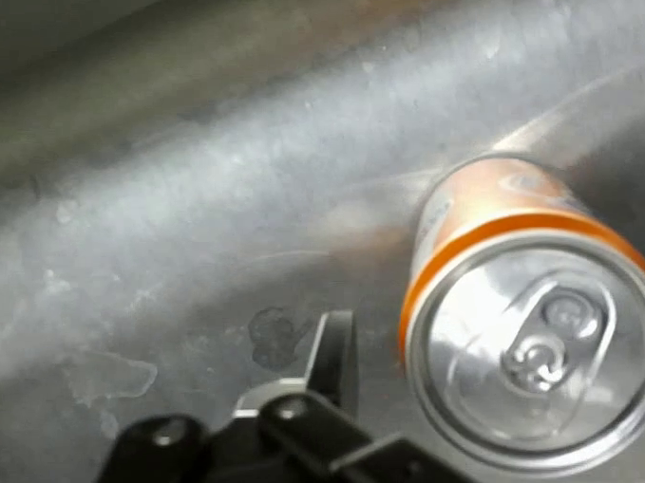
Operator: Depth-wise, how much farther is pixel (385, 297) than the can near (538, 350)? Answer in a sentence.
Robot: It's 10.2 cm farther away.
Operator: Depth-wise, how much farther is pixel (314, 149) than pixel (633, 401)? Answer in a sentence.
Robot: It's 9.7 cm farther away.
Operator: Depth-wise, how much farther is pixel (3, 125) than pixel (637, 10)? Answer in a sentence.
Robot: It's 3.9 cm farther away.
